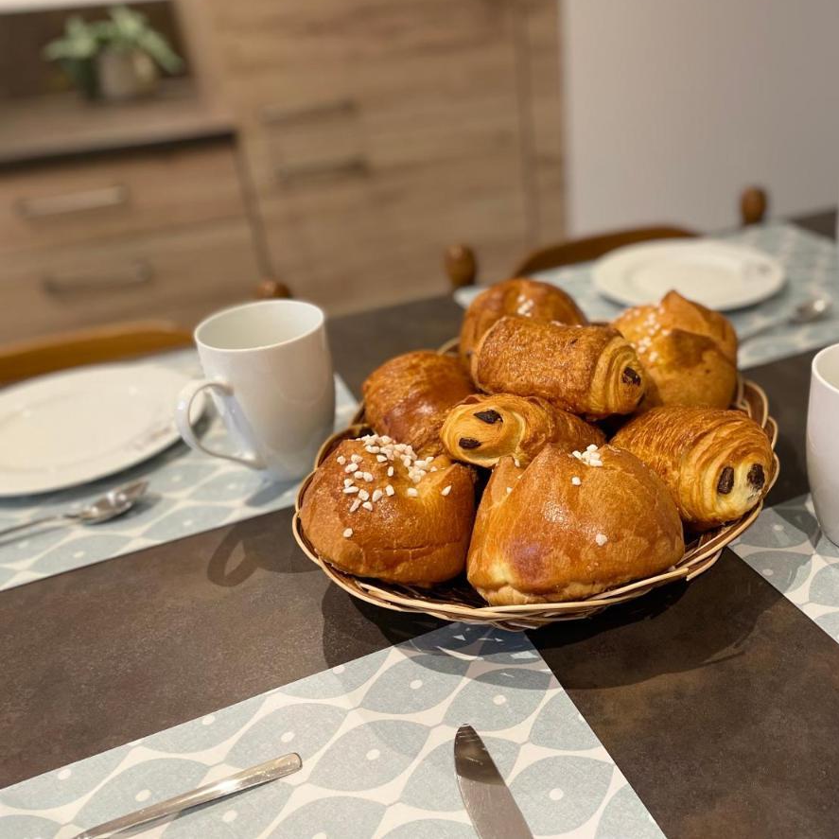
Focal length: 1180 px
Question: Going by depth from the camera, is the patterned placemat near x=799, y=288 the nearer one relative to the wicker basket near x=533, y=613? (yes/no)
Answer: No

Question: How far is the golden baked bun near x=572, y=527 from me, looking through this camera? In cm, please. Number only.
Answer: 61.7

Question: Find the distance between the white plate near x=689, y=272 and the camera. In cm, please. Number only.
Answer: 112.9

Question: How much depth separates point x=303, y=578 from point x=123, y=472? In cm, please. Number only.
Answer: 11.8

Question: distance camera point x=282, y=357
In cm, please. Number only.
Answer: 76.6

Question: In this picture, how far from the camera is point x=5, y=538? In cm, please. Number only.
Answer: 78.2

